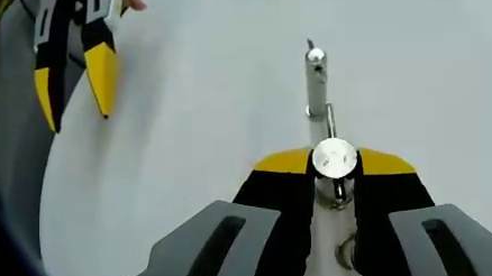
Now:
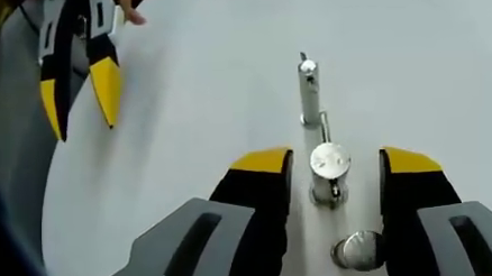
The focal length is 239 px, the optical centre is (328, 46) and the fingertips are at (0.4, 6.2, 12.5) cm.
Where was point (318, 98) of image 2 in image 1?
[325, 89]
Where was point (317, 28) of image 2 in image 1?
[323, 16]
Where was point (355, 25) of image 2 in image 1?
[363, 14]
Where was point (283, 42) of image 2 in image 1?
[289, 30]
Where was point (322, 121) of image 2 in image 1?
[328, 114]
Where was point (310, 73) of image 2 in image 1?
[318, 62]
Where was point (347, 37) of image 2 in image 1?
[355, 26]
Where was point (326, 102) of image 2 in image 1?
[332, 94]
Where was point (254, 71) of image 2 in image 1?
[258, 59]
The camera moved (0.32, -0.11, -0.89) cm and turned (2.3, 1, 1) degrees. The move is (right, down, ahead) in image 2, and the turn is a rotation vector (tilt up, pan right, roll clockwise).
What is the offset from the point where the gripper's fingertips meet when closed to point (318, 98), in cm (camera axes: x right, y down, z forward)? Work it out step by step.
In image 1: (325, 89)
Lens distortion: small
Corrected for the turn = (325, 89) rotated by (-2.3, -1, -1) degrees = (322, 99)
Shift in x = 322 - 318 = 4 px, too small to triangulate
Estimated depth ~ 17.0 cm
Right of the camera = (x - centre x) * depth / focal length = (318 - 328) * 17.0 / 239 = -0.7 cm
Down from the camera = (y - centre y) * depth / focal length = (98 - 46) * 17.0 / 239 = 3.7 cm
From the fingertips = (right, down, depth) - fingertips = (-0.7, 3.7, 17.0) - (0.4, 6.2, 12.5) = (-1.1, -2.5, 4.5) cm
Would the fingertips close on that exact spot? no
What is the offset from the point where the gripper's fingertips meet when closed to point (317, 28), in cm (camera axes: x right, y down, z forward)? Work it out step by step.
In image 1: (323, 16)
Lens distortion: small
Corrected for the turn = (323, 16) rotated by (-2.3, -1, -1) degrees = (318, 26)
Shift in y = 26 - 28 = -2 px, too small to triangulate
Estimated depth ~ 30.1 cm
Right of the camera = (x - centre x) * depth / focal length = (317 - 328) * 30.1 / 239 = -1.4 cm
Down from the camera = (y - centre y) * depth / focal length = (28 - 46) * 30.1 / 239 = -2.3 cm
From the fingertips = (right, down, depth) - fingertips = (-1.4, -2.3, 30.1) - (0.4, 6.2, 12.5) = (-1.8, -8.5, 17.6) cm
Would the fingertips close on that exact spot? no
